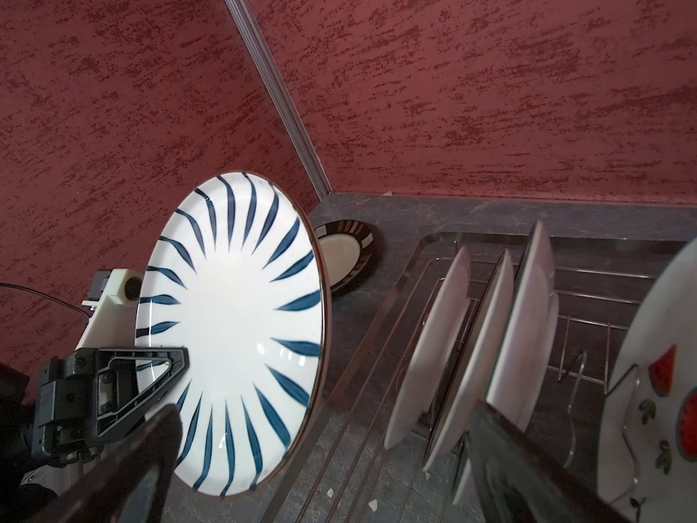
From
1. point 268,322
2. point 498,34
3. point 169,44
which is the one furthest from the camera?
point 169,44

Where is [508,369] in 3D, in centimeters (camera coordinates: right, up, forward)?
(7.8, -5.0, 15.5)

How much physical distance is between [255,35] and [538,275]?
0.755 metres

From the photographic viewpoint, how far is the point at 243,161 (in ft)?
2.314

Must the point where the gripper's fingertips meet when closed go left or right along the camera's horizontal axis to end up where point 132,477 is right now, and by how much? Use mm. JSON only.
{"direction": "left", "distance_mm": 43}

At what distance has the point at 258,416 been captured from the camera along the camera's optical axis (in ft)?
0.596

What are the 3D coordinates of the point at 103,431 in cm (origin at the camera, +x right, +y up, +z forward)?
(-18.2, -11.8, 20.3)

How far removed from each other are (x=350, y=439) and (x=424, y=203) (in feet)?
1.460

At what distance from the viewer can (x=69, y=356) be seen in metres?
0.208

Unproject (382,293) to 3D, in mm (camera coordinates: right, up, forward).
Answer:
(54, -48, 494)

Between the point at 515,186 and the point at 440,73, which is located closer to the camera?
the point at 440,73

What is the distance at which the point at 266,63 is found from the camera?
2.229ft

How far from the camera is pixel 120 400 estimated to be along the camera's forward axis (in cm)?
21.6

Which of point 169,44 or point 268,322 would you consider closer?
point 268,322

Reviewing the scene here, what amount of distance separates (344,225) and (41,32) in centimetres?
60.4

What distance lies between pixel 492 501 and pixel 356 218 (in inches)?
24.67

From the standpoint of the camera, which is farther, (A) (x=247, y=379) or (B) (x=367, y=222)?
(B) (x=367, y=222)

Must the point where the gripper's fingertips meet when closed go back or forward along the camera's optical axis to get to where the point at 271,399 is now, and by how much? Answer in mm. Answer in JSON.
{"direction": "forward", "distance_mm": 83}

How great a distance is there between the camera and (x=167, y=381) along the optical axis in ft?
0.715

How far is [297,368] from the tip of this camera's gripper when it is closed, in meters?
0.078

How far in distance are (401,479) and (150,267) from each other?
30.9cm

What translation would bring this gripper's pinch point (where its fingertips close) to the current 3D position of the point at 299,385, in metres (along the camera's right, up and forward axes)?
(-0.018, -0.018, 0.071)

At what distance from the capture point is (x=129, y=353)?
0.225 meters

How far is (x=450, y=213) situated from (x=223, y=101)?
0.550m

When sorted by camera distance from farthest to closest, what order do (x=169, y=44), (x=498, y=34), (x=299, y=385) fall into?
(x=169, y=44) → (x=498, y=34) → (x=299, y=385)

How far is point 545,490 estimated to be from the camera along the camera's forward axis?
0.223 feet

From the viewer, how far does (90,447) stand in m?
0.204
